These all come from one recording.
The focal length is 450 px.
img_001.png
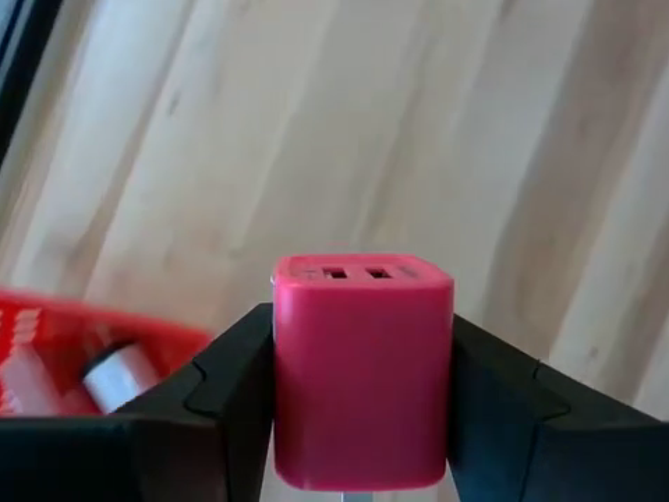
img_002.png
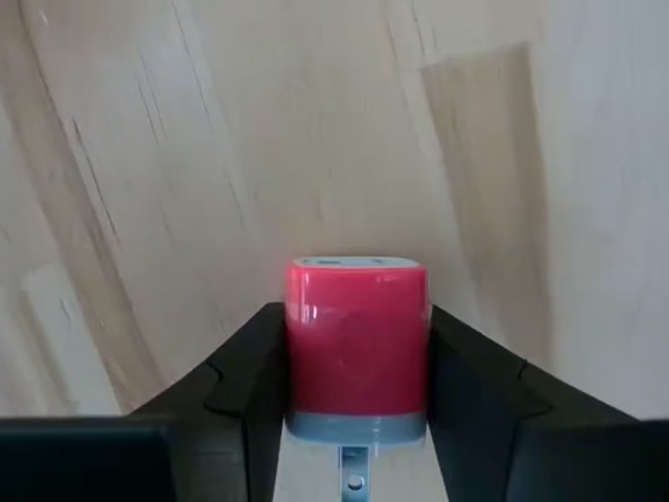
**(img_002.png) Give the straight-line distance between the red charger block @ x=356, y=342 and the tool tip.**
2.6 cm.

